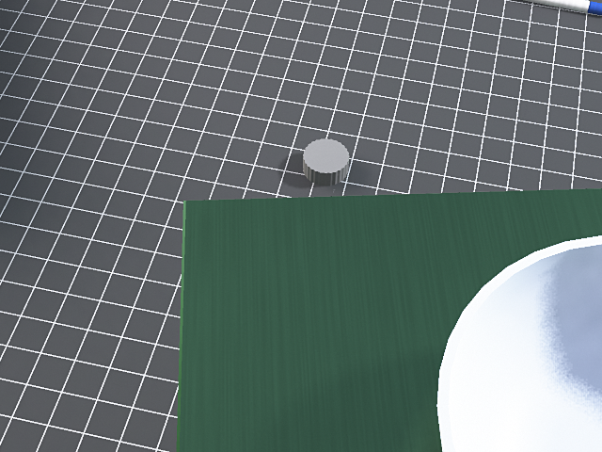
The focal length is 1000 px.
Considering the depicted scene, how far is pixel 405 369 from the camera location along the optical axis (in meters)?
0.31

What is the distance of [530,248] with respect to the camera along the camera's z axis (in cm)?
33.9

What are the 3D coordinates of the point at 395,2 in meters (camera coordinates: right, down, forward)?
(0.066, -0.155, 0.691)

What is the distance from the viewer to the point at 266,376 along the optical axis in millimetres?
308

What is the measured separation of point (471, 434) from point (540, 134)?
37.0 cm

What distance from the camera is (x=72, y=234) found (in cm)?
56.7

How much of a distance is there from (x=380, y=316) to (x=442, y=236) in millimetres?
40

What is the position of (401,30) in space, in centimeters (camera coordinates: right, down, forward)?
(6.8, -13.2, 67.4)

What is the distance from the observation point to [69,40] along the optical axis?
0.66m

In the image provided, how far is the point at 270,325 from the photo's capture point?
31.9cm

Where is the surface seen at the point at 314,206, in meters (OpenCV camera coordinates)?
(0.005, -0.007, 0.349)

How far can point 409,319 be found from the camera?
321 millimetres

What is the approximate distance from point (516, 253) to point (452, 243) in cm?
2.2

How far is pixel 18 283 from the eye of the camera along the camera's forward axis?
0.55 m

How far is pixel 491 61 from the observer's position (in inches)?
25.85
